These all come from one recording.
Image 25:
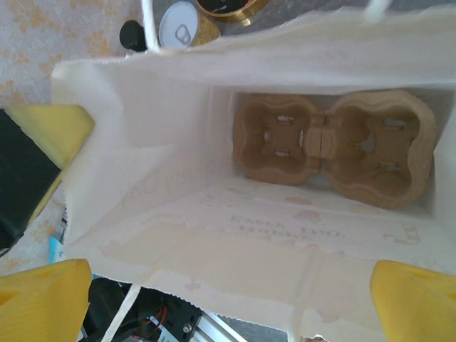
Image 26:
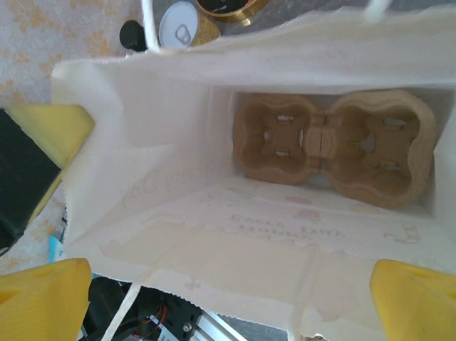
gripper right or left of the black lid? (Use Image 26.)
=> right
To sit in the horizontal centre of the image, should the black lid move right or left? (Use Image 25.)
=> right
